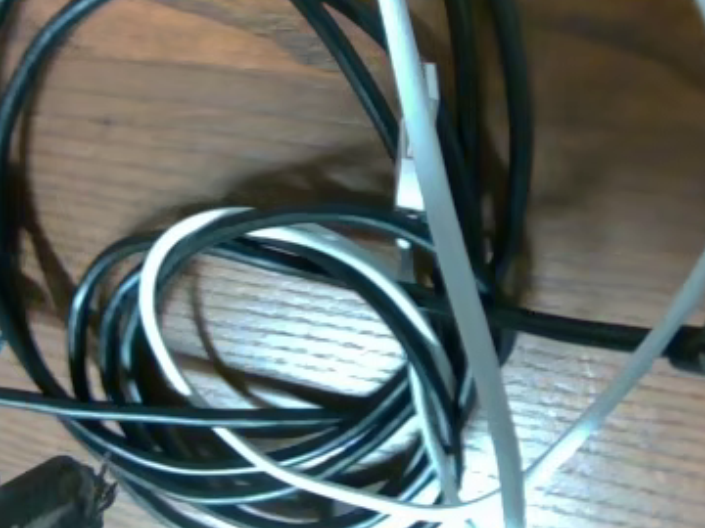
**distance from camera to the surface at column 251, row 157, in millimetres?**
156

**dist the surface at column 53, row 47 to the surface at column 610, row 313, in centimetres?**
15.0

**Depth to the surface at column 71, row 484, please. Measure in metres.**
0.095

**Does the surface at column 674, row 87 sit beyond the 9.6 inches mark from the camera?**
no

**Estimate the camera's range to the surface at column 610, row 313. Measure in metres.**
0.138

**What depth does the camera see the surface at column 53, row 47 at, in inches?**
6.5

